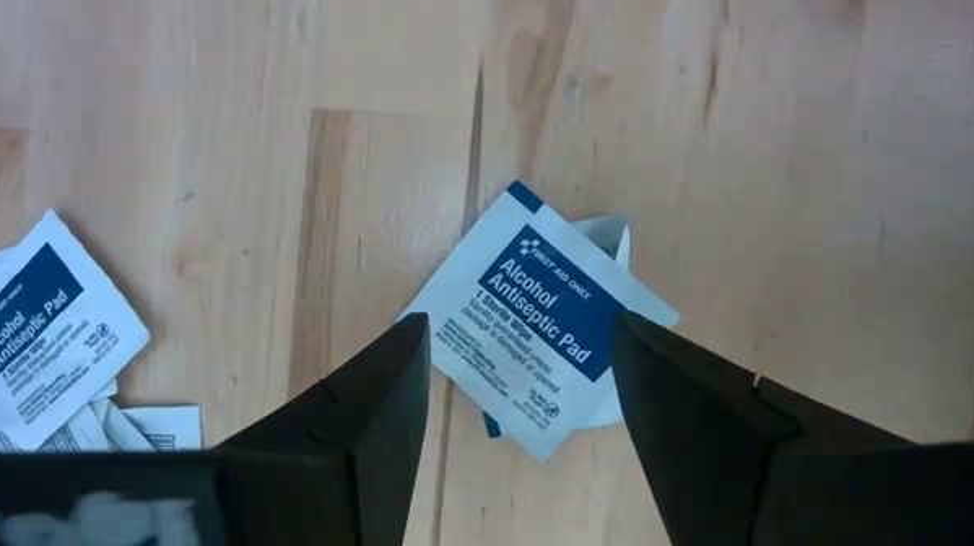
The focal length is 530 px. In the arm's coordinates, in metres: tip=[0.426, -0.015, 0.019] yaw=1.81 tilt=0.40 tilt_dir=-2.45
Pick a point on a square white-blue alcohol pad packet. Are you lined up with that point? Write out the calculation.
Square white-blue alcohol pad packet: pixel (537, 324)
Where the gripper would land: (539, 329)
Gap right in the picture ≈ -0.001 m
Gap up in the picture ≈ 0.001 m
Picture right, in the arm's axes = (cos(yaw), sin(yaw)) = (cos(1.81), sin(1.81)) = (-0.237, 0.972)
Picture up, in the arm's axes = (-sin(yaw), cos(yaw)) = (-0.972, -0.237)
Move = gap right × picture right + gap up × picture up = -0.001 × (-0.237, 0.972) + 0.001 × (-0.972, -0.237) = (-0.001, -0.001) m
Goal = tip + move = (0.426, -0.015) + (-0.001, -0.001) = (0.425, -0.016) m
Distance to move = √((-0.001)² + (-0.001)²) = 0.001 m
Lined up (within 0.02 m)? 0.001 < 0.02, so yes
